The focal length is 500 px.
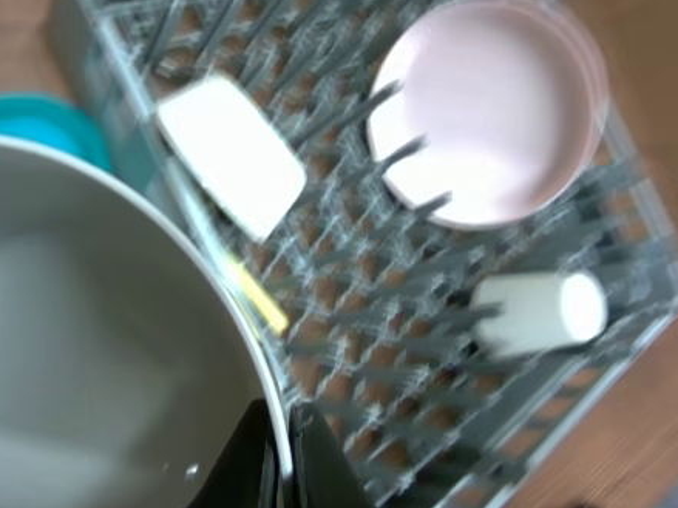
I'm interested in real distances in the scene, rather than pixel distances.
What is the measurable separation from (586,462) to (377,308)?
1.065 ft

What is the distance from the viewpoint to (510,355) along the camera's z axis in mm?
506

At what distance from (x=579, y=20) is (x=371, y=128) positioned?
509mm

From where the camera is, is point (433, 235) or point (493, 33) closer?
point (493, 33)

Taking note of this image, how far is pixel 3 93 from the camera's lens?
34.2cm

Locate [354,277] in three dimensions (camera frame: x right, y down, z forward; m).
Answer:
(0.013, 0.021, 0.465)

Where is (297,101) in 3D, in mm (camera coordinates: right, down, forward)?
(-39, -142, 464)

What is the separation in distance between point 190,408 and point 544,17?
381 millimetres

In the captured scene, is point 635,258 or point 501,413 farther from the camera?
point 635,258

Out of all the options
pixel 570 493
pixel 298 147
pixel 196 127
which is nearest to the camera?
pixel 196 127

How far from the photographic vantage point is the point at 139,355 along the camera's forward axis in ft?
0.389

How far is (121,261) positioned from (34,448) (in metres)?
0.054

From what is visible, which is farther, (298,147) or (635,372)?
(635,372)

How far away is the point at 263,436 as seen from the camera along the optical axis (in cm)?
7.7

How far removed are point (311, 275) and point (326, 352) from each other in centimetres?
6.7

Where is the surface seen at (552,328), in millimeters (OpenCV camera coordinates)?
(178, 62, 443)

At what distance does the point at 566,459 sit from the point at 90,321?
588 mm

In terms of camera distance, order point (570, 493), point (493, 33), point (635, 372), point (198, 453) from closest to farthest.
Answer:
1. point (198, 453)
2. point (493, 33)
3. point (570, 493)
4. point (635, 372)

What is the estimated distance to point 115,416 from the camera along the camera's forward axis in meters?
0.120

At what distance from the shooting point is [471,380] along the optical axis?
509mm

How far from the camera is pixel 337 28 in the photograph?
49.7 cm

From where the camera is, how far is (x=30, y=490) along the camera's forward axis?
0.118 metres

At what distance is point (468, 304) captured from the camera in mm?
508
